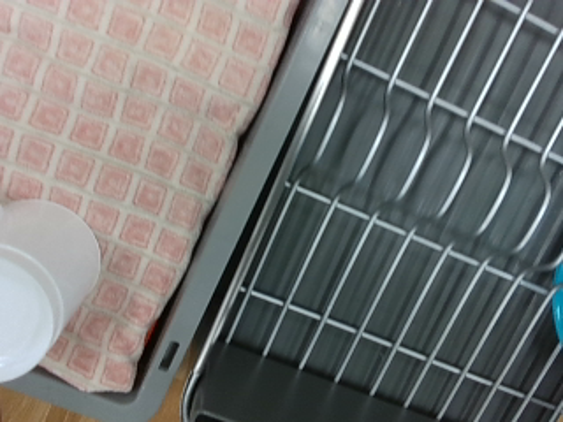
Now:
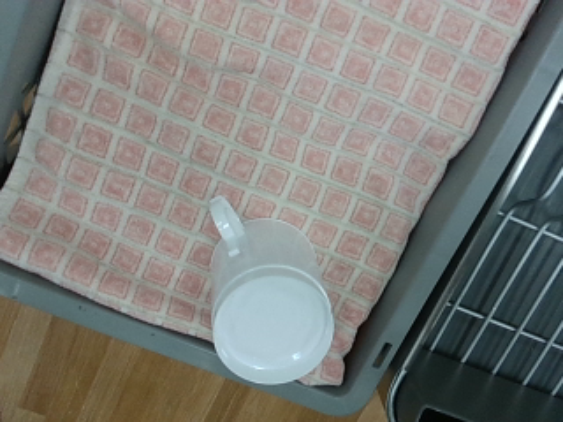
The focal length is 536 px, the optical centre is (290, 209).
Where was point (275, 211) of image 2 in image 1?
[44, 192]
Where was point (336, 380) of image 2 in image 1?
[122, 386]
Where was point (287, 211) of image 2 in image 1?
[58, 192]
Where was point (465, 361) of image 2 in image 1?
[303, 367]
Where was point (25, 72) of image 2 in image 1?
out of view
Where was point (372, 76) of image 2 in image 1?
[142, 37]
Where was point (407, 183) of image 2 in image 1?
[197, 161]
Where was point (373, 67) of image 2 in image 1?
[144, 26]
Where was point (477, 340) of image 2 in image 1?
[317, 344]
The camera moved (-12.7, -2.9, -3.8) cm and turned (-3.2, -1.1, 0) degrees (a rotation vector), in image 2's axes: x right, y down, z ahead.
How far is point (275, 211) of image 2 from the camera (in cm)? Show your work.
Same point in image 1: (44, 192)
Lens distortion: small
Without the rotation = (44, 192) rotated by (3.2, 1.1, 0) degrees = (56, 162)
Parallax in x = 56 - 275 = -219 px
Pixels from centre = 56 - 290 = -234 px
Depth = (focal length · move right - pixels from centre · move ahead) / parallax = (536 · (-12.7) - (-234) · (-3.8)) / (-219) = (-6807.2 - 889.2) / (-219) = -7696.4 / (-219) = 35.1 cm
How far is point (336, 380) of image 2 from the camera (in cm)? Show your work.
Same point in image 1: (122, 386)
Lens distortion: small
Without the rotation = (122, 386) rotated by (3.2, 1.1, 0) degrees = (136, 352)
Parallax in x = 136 - 336 = -200 px
Pixels from centre = 136 - 290 = -154 px
Depth = (focal length · move right - pixels from centre · move ahead) / parallax = (536 · (-12.7) - (-154) · (-3.8)) / (-200) = (-6807.2 - 585.2) / (-200) = -7392.4 / (-200) = 37.0 cm
